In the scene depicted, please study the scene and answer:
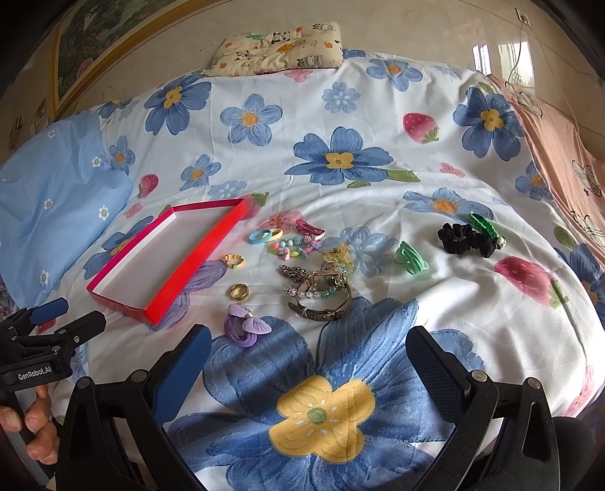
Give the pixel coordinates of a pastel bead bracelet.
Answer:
(295, 247)

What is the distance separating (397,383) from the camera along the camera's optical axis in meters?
0.148

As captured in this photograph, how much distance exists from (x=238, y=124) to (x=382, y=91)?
44.1 cm

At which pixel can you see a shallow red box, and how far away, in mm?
(197, 260), 301 mm

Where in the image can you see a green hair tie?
(410, 259)

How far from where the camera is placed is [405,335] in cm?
17.6

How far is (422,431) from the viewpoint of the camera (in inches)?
4.59

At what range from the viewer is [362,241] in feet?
1.048

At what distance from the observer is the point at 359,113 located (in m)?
0.569

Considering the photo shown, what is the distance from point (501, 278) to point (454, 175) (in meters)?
0.403

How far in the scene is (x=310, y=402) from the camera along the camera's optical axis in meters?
0.139

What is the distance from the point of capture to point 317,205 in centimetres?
41.8

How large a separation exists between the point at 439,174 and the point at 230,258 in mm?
511

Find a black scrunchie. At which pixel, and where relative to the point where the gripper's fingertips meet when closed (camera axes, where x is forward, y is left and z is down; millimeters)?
(467, 237), offset (126, -211, -65)

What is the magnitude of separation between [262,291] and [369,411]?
0.175 m

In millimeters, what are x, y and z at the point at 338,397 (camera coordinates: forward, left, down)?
(147, -23, 101)

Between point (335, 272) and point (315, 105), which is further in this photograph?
point (315, 105)

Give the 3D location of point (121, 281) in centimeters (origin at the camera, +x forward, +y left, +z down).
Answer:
(31.2, 32.4, 3.9)

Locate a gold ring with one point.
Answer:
(239, 292)

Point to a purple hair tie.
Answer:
(246,325)

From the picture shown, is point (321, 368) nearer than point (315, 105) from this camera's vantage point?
Yes

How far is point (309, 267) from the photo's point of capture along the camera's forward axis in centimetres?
29.4

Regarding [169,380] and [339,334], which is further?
[339,334]
